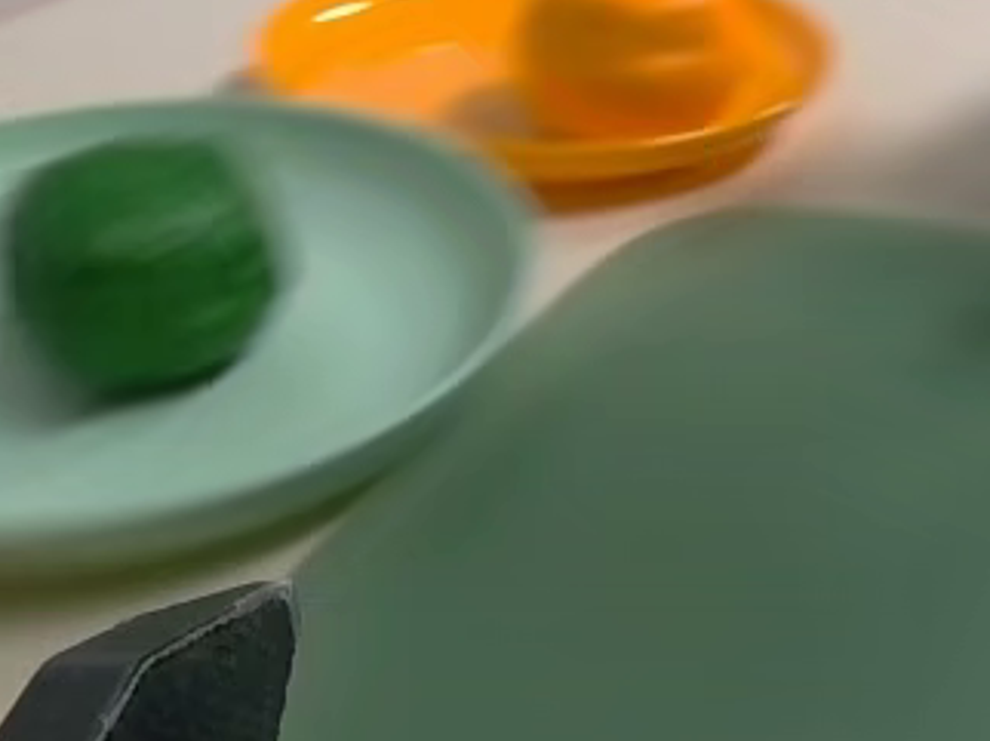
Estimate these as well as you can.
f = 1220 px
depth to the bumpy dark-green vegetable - 9.8 in
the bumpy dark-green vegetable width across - 2.1 in
